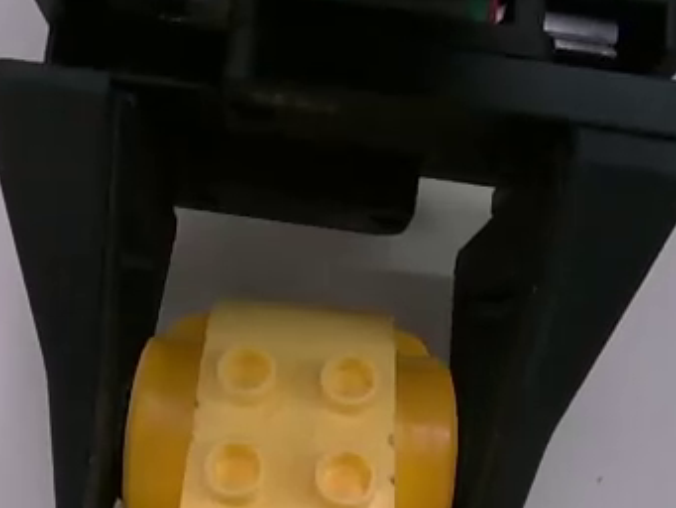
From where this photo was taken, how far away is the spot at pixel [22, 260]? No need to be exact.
4 in
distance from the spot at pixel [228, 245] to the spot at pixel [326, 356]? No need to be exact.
3 in
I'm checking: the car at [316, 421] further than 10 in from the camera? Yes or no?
No
